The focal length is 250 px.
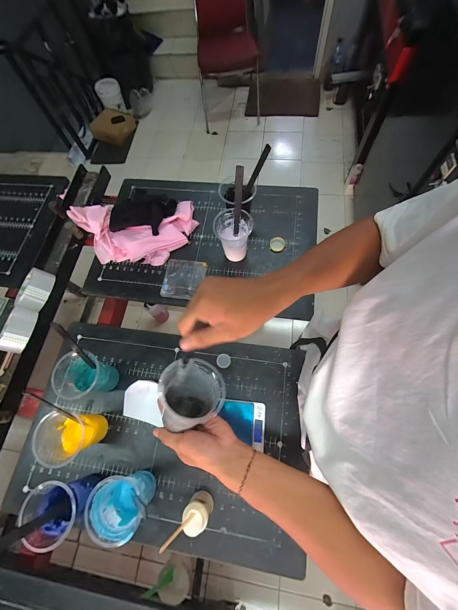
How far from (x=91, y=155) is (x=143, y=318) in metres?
1.439

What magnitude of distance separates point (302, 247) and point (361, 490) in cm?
52.1

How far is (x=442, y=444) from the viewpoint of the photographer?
20.0 cm

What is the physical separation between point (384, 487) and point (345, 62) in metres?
2.095

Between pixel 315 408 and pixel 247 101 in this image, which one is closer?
pixel 315 408

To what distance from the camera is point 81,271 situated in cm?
146.0

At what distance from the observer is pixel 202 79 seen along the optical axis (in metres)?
2.089

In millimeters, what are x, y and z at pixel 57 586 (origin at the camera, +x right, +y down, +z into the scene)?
(-309, 507, 457)

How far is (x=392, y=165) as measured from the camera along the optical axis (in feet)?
4.442

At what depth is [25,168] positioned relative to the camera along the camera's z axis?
6.810ft

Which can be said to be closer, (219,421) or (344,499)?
(344,499)

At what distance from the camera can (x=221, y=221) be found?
1.943 ft

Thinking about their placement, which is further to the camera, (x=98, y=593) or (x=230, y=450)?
(x=98, y=593)

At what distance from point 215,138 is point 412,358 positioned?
2.176 meters

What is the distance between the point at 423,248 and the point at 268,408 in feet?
1.325

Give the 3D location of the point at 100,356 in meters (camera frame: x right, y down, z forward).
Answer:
(-0.305, 0.121, 0.603)

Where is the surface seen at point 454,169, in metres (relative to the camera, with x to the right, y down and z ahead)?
(0.607, -0.366, 0.685)

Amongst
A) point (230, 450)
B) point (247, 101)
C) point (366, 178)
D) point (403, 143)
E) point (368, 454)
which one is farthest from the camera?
point (247, 101)

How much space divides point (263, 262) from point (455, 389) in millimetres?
494

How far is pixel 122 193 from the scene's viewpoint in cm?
80.5

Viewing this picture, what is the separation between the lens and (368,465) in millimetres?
282

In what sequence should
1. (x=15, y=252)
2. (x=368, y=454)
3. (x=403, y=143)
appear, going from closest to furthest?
(x=368, y=454) → (x=15, y=252) → (x=403, y=143)

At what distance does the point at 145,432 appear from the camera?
1.763ft
